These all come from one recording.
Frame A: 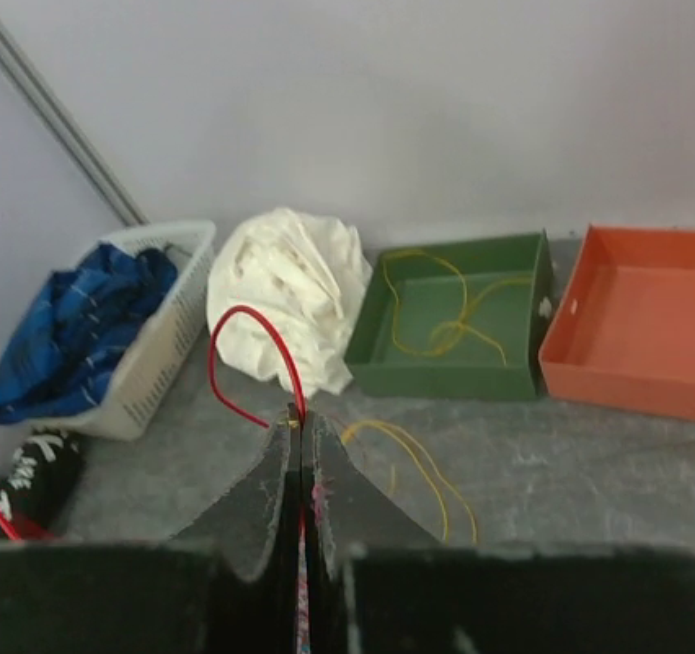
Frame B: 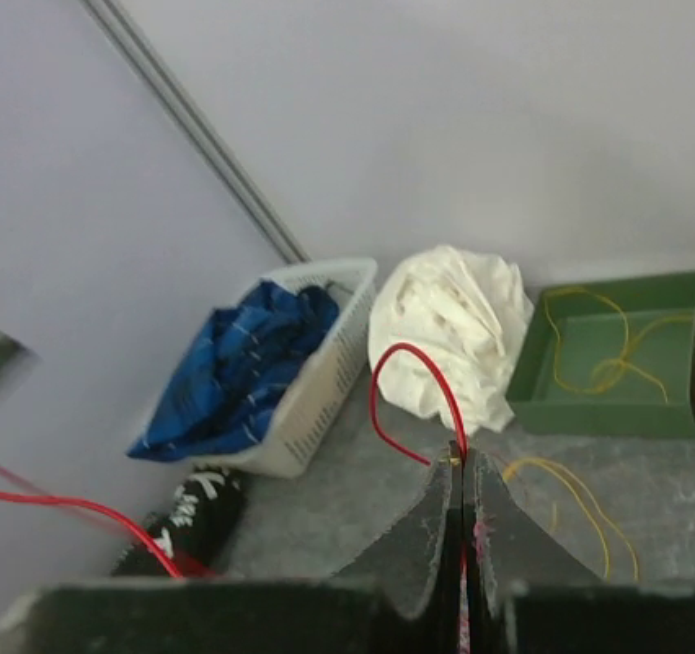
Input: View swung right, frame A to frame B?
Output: No.
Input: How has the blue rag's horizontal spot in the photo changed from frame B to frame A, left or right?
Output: Left.
